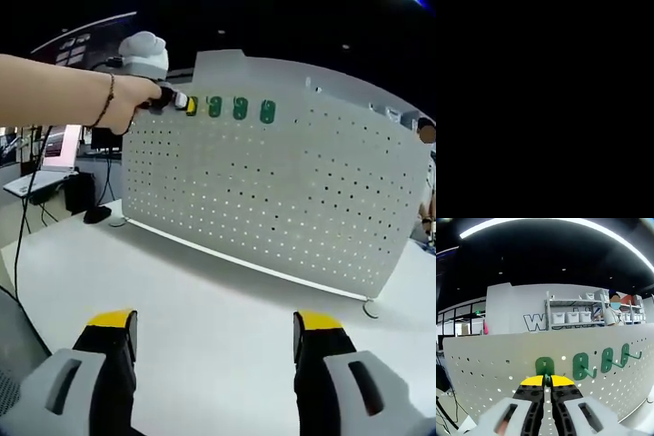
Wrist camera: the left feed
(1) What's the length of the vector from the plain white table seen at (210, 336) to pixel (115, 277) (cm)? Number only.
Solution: 20.3
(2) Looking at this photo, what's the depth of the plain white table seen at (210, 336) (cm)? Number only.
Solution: 23.4
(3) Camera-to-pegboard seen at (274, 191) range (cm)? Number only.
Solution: 34.0
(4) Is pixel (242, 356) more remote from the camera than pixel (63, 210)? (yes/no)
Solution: no
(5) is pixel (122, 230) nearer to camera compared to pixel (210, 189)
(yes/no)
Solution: no
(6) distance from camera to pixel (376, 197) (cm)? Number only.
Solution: 25.9
